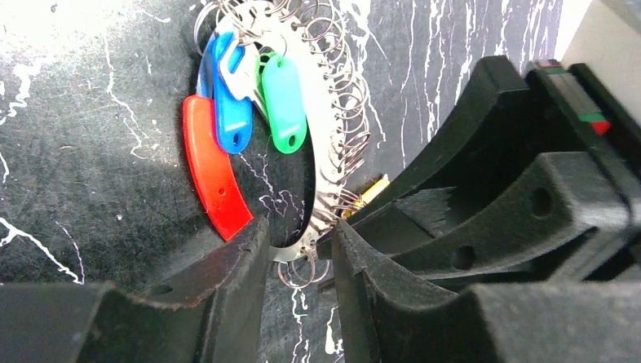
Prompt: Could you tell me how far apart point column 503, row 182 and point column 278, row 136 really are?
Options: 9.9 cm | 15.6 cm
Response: 9.9 cm

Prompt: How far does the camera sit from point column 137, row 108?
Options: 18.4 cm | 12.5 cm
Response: 12.5 cm

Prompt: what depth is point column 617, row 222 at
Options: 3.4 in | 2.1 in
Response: 3.4 in

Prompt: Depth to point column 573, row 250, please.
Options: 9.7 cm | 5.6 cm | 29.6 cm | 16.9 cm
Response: 9.7 cm

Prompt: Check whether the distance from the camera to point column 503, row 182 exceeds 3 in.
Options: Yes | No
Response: Yes

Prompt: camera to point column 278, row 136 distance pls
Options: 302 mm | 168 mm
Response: 168 mm

